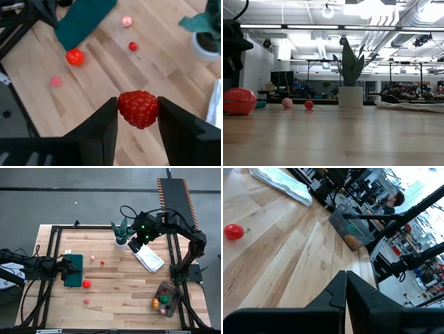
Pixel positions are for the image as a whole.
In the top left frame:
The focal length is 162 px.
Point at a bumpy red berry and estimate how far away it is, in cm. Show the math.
Pixel: (138, 108)
Edge pixels: (138, 90), (138, 128)
Size in pixels = 128 - 90 = 38 px
Physical size ≈ 2.4 cm
Distance = focal length · physical size / size in pixels = 162 · 2.4 / 38 = 10.2 cm
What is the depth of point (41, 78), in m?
0.56
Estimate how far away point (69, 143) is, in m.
0.04
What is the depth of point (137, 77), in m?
0.46
